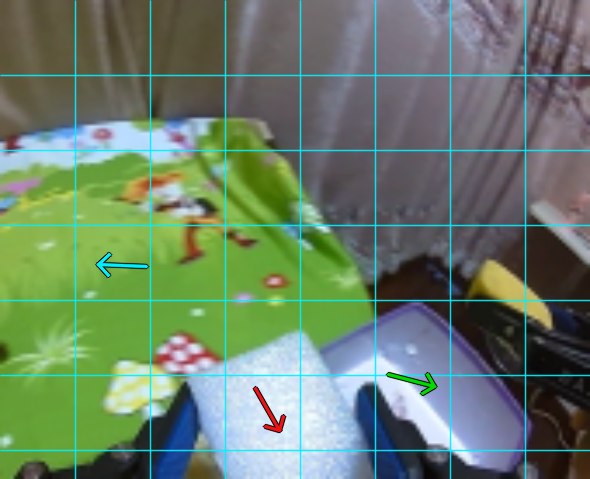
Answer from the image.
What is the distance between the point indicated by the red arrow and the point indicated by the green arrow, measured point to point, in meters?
0.414
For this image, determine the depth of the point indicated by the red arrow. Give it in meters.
0.088
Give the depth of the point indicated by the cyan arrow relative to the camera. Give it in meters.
0.336
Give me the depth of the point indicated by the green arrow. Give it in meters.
0.412
